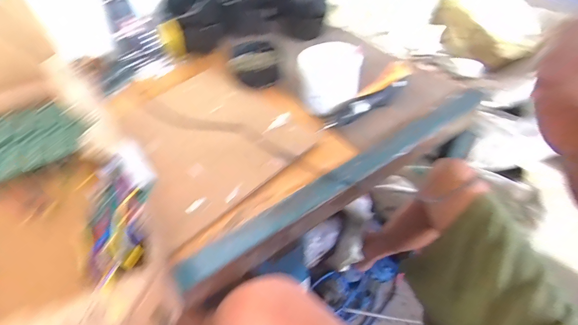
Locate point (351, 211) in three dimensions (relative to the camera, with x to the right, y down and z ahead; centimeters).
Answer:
(19.4, 15.0, 105.5)

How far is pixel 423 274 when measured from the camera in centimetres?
64.2

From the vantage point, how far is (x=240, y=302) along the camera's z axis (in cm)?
39.6

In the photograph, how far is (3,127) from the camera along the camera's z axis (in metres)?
0.56

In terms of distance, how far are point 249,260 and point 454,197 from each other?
454 mm

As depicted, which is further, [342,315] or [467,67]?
[467,67]

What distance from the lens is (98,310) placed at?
1.050ft

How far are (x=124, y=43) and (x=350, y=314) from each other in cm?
102.4

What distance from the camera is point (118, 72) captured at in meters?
0.79

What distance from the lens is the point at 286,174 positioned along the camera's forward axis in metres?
0.55

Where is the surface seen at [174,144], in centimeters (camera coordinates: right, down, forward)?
(-18.9, -2.9, 56.6)

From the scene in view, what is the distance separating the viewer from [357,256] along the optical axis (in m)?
1.07

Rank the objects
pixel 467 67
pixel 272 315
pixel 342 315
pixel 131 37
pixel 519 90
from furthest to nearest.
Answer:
pixel 467 67 > pixel 519 90 > pixel 342 315 > pixel 131 37 > pixel 272 315

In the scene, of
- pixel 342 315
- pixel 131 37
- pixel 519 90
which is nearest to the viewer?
pixel 131 37

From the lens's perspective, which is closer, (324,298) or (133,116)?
(133,116)

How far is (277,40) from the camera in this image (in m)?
0.81

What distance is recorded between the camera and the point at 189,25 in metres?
0.87

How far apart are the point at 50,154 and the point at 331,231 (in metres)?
0.75

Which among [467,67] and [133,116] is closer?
[133,116]

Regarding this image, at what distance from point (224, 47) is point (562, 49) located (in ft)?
2.43

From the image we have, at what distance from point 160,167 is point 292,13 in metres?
0.58

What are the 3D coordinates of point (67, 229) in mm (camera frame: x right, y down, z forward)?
(-280, 85, 433)

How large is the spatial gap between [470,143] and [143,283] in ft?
4.81
